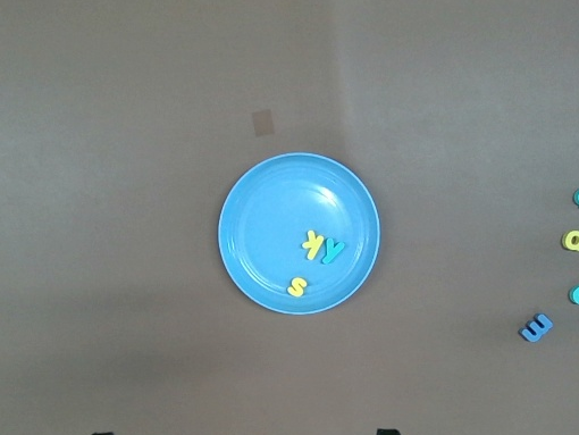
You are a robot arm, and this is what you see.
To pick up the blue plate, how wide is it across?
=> 7.8 inches
